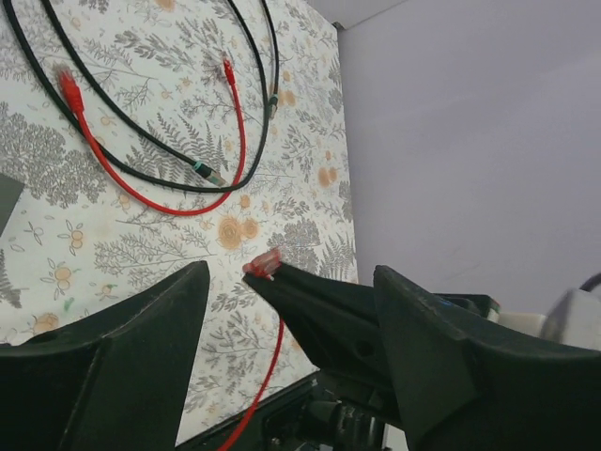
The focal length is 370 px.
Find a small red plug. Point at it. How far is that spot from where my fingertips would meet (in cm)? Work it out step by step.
Where the fingertips would meet: at (289, 273), depth ≈ 14.9 cm
Small red plug: at (69, 88), depth ≈ 33.4 cm
Ahead = object depth - fingertip depth = 33.4 - 14.9 = 18.5 cm
Right of the fingertips ≈ -20.4 cm
Down from the fingertips ≈ -14.6 cm
Total distance = √(ahead² + right² + down²) = √(18.5² + (-20.4)² + (-14.6)²) = 31.2 cm
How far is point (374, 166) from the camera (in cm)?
82.1
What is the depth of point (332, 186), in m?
0.742
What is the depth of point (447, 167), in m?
0.733
